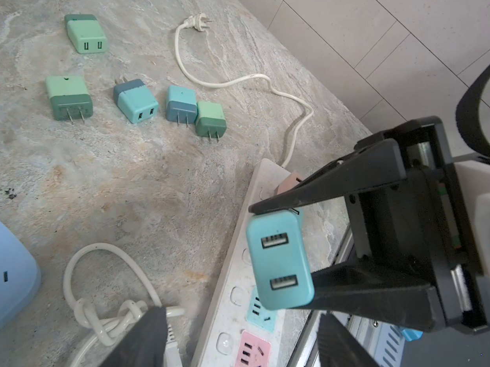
Is the gripper to the right or left of the blue cube socket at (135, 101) in the image?
(A) right (B) left
A
In this photo, would you say the blue cube socket is down or up from the blue square socket block at (274, 230)?
(A) down (B) up
B
Using the blue cube socket as the baseline, is the blue square socket block at (274, 230) farther from the camera or closer to it?
(A) farther (B) closer
B
Depth relative to the camera, the blue square socket block at (274, 230) vs the white power strip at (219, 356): closer or farther?
(A) farther (B) closer
B
What lateral direction should the gripper take to approach the white power strip?
(A) right (B) left
B
